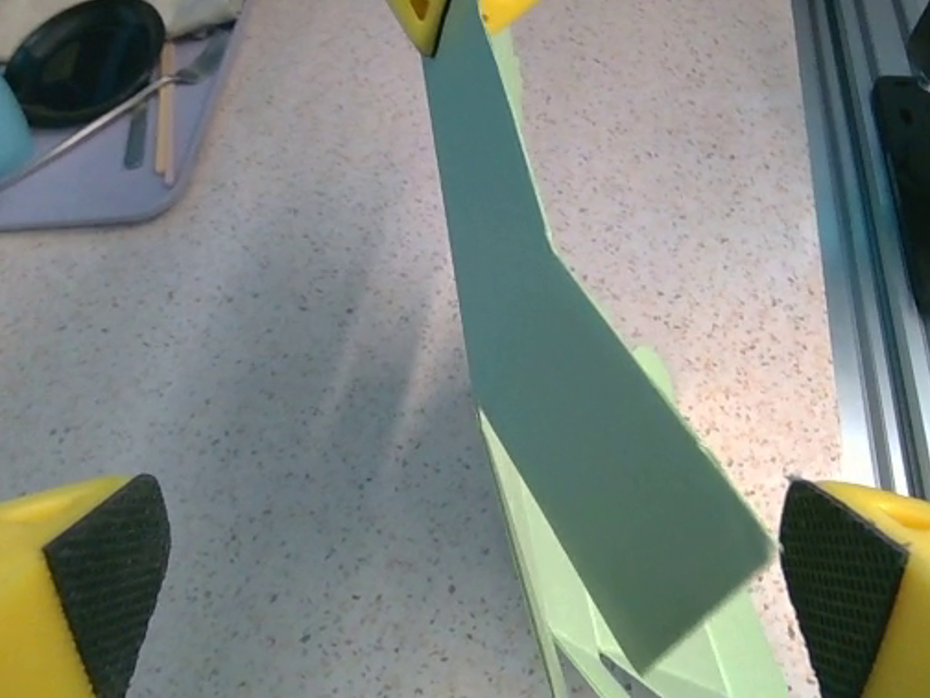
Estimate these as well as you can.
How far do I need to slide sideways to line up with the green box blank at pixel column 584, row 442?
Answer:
Roughly 1.4cm to the right.
